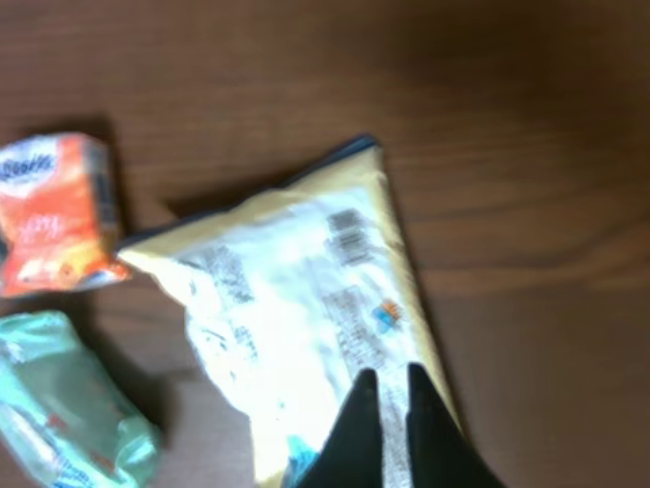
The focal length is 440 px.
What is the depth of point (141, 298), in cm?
24.3
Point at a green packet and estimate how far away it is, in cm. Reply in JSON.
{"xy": [79, 438], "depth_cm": 20.7}
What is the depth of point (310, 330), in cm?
22.6
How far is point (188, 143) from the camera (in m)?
0.238
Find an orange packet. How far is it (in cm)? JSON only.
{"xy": [42, 182], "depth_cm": 20.6}
